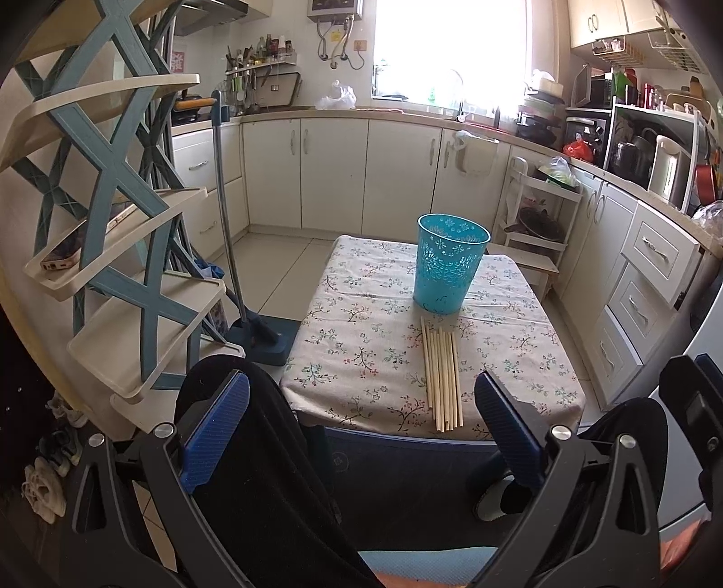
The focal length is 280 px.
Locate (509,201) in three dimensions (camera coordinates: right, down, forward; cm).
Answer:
(77.3, -48.2, 123.4)

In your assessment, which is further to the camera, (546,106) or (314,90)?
(314,90)

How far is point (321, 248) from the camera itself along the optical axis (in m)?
1.59

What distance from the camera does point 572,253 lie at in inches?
43.16

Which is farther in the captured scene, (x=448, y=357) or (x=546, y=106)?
(x=546, y=106)

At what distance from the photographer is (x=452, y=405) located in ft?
1.13

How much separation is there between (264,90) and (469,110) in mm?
1427

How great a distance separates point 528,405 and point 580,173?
1.53 meters

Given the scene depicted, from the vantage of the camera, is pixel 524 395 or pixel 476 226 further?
pixel 476 226

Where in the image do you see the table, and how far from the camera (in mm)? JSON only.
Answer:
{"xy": [362, 362], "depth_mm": 409}

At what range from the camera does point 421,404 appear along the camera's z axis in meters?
0.35

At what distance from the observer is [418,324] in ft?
1.62

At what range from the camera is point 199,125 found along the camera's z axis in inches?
38.22

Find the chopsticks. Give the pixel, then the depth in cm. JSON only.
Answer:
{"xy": [442, 376], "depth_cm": 39.0}

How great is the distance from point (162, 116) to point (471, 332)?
63.1cm

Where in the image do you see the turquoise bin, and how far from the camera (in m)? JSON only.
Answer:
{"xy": [450, 265], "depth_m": 0.449}

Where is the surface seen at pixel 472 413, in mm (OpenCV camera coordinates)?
(156, 164, 339)

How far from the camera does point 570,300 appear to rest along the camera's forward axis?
109.4 centimetres

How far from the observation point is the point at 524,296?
580mm

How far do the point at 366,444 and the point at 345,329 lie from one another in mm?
436
